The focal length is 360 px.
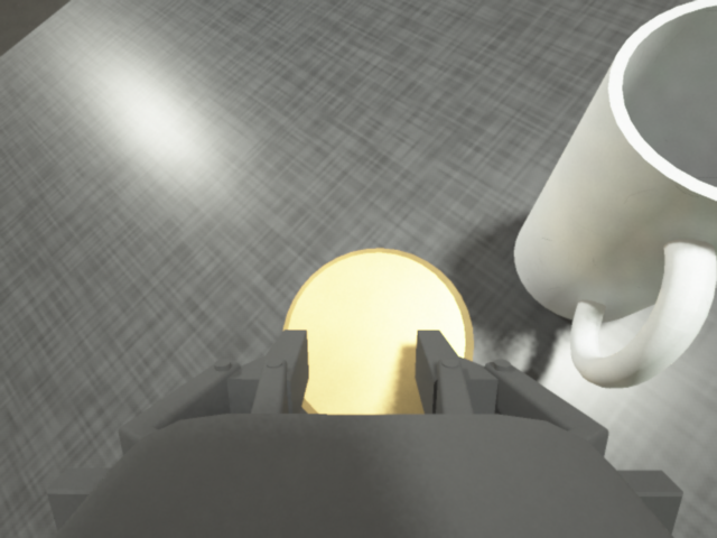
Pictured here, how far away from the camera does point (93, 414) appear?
204 mm

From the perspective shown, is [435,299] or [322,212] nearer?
[435,299]

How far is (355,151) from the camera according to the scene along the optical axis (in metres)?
0.234

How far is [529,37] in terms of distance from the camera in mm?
241

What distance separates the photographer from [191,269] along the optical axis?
225 mm

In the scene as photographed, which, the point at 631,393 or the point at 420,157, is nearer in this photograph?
the point at 631,393

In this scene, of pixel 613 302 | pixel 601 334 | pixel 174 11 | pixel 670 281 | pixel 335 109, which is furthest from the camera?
pixel 174 11

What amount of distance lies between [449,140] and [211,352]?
0.189 metres

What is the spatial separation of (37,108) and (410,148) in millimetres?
320

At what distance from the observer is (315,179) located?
0.232 m

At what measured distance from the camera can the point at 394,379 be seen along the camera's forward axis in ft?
0.487

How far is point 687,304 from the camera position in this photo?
0.286ft

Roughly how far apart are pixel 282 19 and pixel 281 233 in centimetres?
19.1

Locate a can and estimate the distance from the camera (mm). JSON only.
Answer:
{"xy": [373, 330], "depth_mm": 157}

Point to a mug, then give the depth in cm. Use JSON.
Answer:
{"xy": [635, 203], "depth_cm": 9.5}

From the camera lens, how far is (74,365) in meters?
0.216

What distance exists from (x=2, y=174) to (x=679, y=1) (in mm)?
496

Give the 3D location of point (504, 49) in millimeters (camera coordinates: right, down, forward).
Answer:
(97, -146, 241)

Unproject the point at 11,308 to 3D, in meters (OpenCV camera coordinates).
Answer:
(-0.228, 0.026, 0.239)
